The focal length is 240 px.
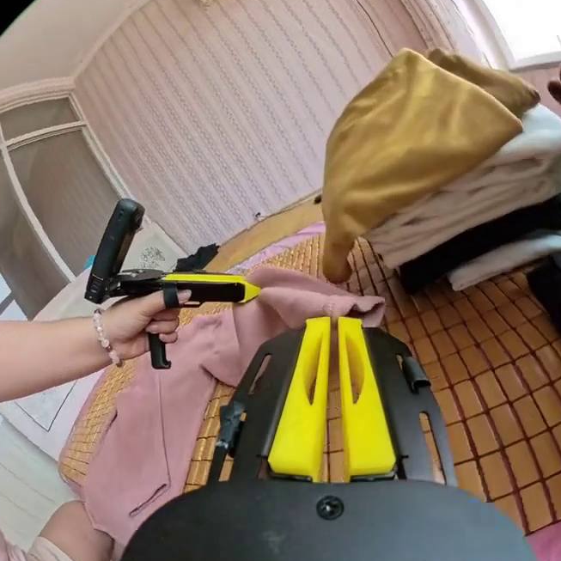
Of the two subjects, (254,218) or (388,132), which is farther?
(254,218)

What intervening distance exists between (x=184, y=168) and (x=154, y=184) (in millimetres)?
319

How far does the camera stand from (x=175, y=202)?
1.987 meters

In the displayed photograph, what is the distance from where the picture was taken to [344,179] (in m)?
0.283

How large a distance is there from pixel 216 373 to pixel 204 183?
5.851 ft

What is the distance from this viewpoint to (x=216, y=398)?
0.423 meters

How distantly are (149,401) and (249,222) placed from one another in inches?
65.04

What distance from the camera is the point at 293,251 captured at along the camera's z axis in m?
0.839

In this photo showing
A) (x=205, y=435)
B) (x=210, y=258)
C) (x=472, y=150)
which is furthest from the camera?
(x=210, y=258)

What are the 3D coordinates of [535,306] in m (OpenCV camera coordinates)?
(0.309, 0.018, 0.184)

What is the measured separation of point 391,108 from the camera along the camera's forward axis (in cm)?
26.2

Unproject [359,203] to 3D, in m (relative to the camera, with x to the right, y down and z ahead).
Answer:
(0.083, -0.087, 0.251)

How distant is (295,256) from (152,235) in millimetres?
1756

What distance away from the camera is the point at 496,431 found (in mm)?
124

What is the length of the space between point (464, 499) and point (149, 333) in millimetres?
349

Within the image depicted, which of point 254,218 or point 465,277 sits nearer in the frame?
point 465,277

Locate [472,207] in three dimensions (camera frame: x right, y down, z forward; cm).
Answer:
(22.4, -9.9, 22.5)

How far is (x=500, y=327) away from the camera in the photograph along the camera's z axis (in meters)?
0.199

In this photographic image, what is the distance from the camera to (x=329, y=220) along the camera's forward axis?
11.57 inches

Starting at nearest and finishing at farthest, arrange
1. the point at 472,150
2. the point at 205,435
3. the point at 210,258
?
the point at 472,150 → the point at 205,435 → the point at 210,258

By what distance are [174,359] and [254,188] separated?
150.2 cm

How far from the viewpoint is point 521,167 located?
16.0 centimetres

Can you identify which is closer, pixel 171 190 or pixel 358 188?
pixel 358 188
